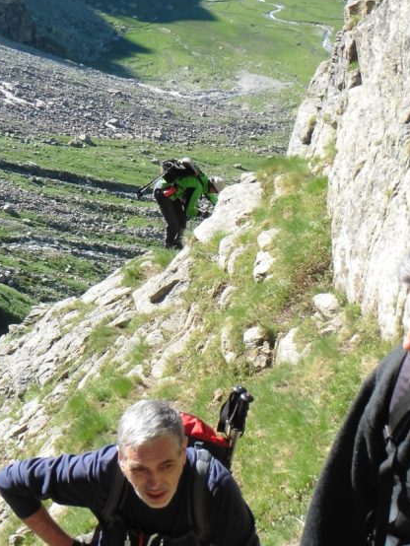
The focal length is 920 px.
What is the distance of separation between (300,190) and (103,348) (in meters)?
5.70

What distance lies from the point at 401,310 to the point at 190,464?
653 cm

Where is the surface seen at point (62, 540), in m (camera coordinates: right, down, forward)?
(-0.95, 1.79, 6.11)

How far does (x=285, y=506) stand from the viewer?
1006 centimetres

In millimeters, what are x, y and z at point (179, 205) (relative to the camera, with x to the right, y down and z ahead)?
(-623, -1674, 22798)

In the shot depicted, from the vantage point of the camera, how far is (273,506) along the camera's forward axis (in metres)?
10.2

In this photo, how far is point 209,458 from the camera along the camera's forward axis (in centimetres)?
557

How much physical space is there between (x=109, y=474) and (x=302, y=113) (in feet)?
70.2

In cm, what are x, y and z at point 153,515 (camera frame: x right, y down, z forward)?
(-31, 147, 552)

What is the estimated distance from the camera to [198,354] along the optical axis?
16.2 meters

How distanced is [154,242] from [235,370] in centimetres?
5550

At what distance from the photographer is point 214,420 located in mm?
13890

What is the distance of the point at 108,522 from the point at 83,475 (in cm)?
34

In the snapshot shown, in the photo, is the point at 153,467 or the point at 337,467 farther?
the point at 153,467

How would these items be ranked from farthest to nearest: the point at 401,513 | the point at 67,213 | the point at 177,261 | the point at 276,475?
the point at 67,213 → the point at 177,261 → the point at 276,475 → the point at 401,513

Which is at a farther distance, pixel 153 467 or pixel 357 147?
pixel 357 147

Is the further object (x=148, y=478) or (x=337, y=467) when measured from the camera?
(x=148, y=478)

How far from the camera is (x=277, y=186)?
21.7m

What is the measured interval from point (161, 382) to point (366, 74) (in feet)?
26.4

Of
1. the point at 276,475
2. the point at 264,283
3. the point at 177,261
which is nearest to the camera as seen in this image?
the point at 276,475

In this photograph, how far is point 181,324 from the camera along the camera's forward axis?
1830 cm

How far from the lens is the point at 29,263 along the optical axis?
56681 millimetres

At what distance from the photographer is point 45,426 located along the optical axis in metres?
18.2
